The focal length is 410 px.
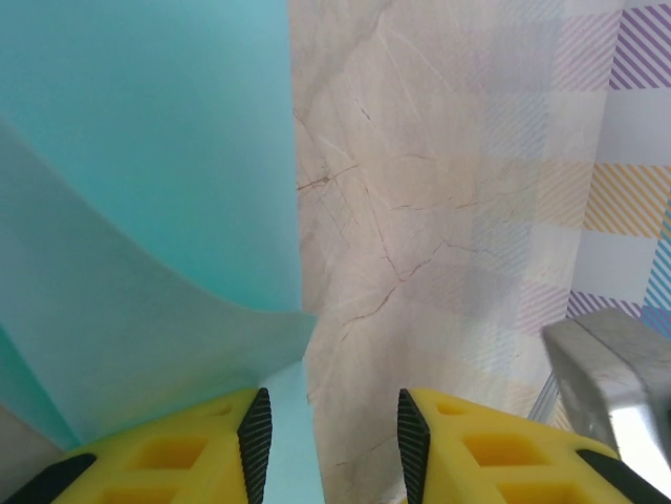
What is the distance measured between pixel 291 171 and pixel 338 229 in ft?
0.080

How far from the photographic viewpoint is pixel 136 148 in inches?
2.58

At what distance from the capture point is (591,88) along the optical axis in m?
0.369

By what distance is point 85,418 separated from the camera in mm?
67

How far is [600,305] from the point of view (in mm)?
560

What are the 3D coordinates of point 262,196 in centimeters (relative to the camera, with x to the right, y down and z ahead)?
(-1.4, -1.2, 8.8)

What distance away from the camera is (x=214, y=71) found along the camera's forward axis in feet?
0.242

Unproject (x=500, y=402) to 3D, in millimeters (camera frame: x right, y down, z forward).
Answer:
(132, 115, 316)

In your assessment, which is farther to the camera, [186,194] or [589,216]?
[589,216]

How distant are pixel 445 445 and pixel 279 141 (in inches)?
2.62

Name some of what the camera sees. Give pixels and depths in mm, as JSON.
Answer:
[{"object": "checked wall", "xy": [629, 126], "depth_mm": 499}, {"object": "metal post", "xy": [613, 383], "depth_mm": 98}]

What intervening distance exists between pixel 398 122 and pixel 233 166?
0.065 metres

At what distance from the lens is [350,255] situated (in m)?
0.119

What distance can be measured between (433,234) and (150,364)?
117 mm

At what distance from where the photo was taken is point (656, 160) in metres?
0.490

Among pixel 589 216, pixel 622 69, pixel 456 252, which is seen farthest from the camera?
pixel 589 216

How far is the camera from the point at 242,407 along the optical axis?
0.078 metres

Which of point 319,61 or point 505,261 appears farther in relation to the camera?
point 505,261
